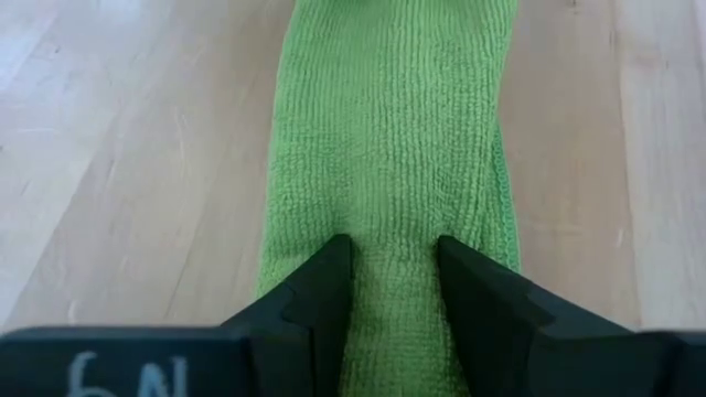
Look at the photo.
What move in the plane normal to the approach direction makes the tool tip face the green towel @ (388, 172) head-on? No need to be exact. Spell it out. -> Right by zero inches, up by one inch
